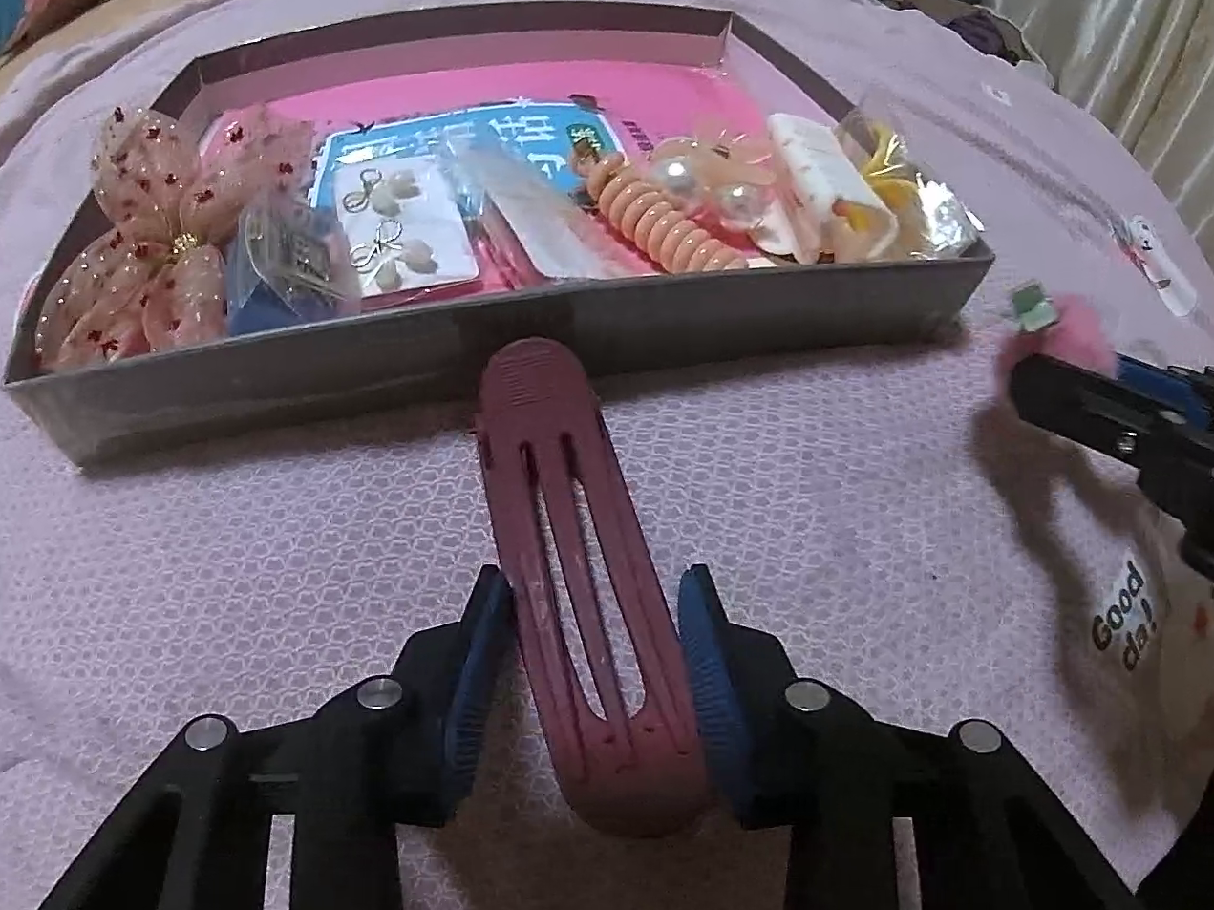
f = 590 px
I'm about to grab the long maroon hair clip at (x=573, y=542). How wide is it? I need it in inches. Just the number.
1.1
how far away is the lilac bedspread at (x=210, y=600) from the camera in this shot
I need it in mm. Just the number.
113
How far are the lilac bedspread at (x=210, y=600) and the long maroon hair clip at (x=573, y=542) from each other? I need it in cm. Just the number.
8.7
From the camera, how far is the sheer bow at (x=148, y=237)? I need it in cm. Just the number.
13.7
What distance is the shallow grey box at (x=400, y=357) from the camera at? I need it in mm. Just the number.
129
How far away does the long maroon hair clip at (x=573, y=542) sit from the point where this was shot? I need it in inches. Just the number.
4.7
